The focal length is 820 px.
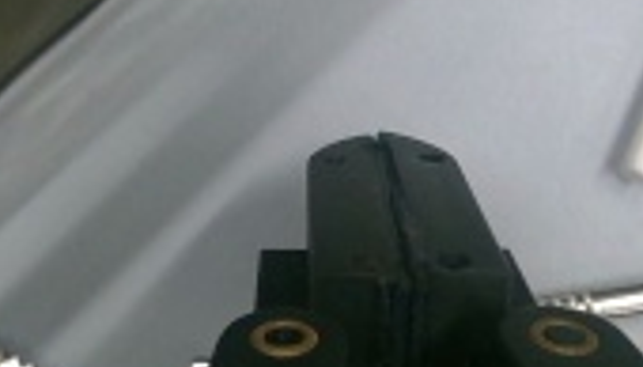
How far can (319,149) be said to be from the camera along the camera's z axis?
4.52 inches

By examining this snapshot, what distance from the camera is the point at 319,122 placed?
11.8 cm

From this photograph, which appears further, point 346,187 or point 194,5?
point 194,5

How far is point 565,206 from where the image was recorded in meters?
0.115

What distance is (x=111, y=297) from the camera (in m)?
0.111

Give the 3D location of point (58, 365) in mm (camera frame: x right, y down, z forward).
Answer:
(-35, 24, 108)

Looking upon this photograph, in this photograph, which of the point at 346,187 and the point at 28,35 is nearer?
the point at 346,187

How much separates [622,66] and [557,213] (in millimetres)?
25

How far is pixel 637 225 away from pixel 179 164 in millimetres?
64

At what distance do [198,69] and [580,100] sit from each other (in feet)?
0.183

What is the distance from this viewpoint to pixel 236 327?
0.237 feet

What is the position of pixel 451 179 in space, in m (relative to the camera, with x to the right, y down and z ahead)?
(0.014, 0.000, 0.090)

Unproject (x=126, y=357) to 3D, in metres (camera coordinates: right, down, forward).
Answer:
(-0.026, 0.023, 0.108)

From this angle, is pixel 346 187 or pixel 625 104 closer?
pixel 346 187

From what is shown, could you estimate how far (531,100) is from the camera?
0.120 metres

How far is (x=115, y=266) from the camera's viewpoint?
11.2 centimetres

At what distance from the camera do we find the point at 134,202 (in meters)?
0.114

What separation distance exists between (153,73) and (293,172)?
0.084 feet

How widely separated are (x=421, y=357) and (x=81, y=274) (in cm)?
5.5

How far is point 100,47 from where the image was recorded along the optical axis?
0.397 ft

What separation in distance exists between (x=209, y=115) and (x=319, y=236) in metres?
0.043
